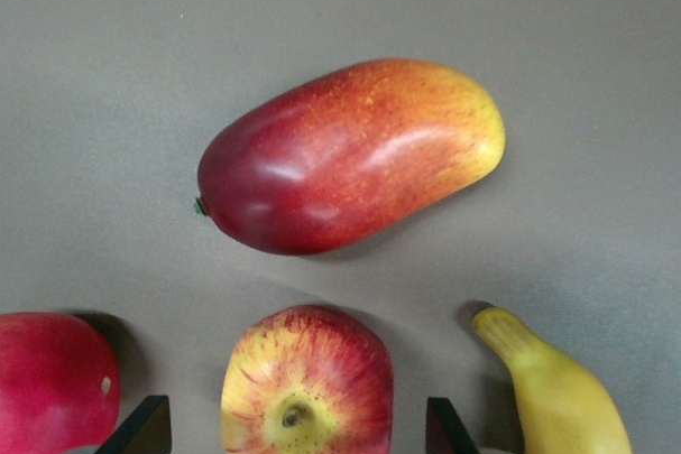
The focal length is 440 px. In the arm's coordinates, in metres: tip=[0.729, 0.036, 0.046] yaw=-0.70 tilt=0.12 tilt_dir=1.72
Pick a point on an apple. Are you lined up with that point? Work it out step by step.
Apple: pixel (305, 402)
Spot straight below the gripper: (298, 421)
Gap right in the image ≈ 0.005 m
Gap up in the image ≈ 0.012 m
Image right, in the arm's axes = (cos(yaw), sin(yaw)) = (cos(-0.70), sin(-0.70)) = (0.765, -0.644)
Image up, in the arm's axes = (-sin(yaw), cos(yaw)) = (0.644, 0.765)
Move = gap right * image right + gap up * image up = 0.005 * (0.765, -0.644) + 0.012 * (0.644, 0.765) = (0.012, 0.006) m
New position = tip + move = (0.729, 0.036) + (0.012, 0.006) = (0.741, 0.042) m
Length of the move = sqrt(0.012^2 + 0.006^2) = 0.013 m
Lined up (within 0.02 m)? 0.013 < 0.02, so yes
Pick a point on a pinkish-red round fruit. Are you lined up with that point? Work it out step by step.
Pinkish-red round fruit: pixel (30, 391)
Spot straight below the gripper: (298, 421)
Gap right in the image ≈ -0.102 m
Gap up in the image ≈ 0.012 m
Image right, in the arm's axes = (cos(yaw), sin(yaw)) = (cos(-0.70), sin(-0.70)) = (0.765, -0.644)
Image up, in the arm's axes = (-sin(yaw), cos(yaw)) = (0.644, 0.765)
Move = gap right * image right + gap up * image up = -0.102 * (0.765, -0.644) + 0.012 * (0.644, 0.765) = (-0.070, 0.075) m
New position = tip + move = (0.729, 0.036) + (-0.070, 0.075) = (0.659, 0.111) m
Length of the move = sqrt((-0.070)^2 + 0.075^2) = 0.103 m
Lined up (within 0.02 m)? 0.103 >= 0.02, so no
